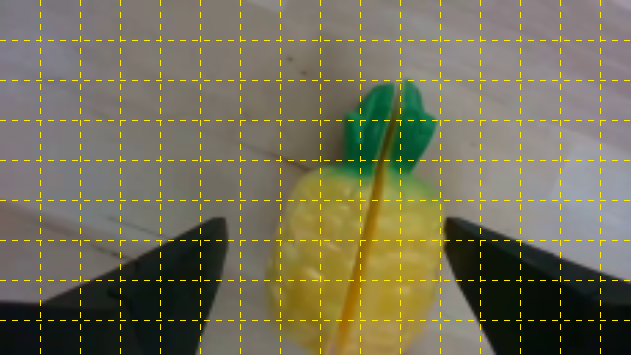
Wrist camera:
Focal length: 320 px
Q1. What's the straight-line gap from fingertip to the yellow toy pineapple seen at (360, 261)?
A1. approx 0.032 m

